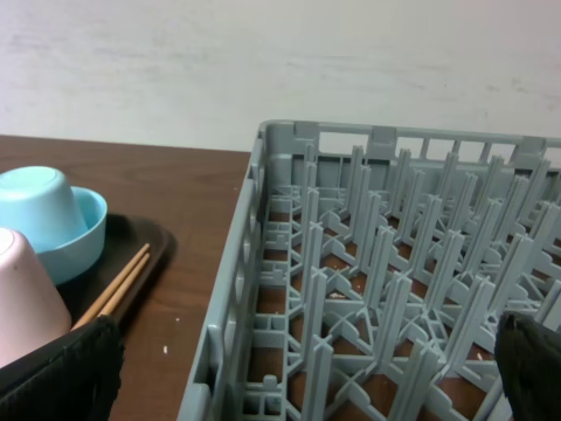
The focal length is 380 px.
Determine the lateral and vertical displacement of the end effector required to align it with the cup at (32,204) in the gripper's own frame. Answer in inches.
The alignment correction needed for the cup at (32,204) in the tool frame is 8.3 inches to the left and 1.8 inches down.
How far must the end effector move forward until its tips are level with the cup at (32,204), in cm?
It's 19.4 centimeters.
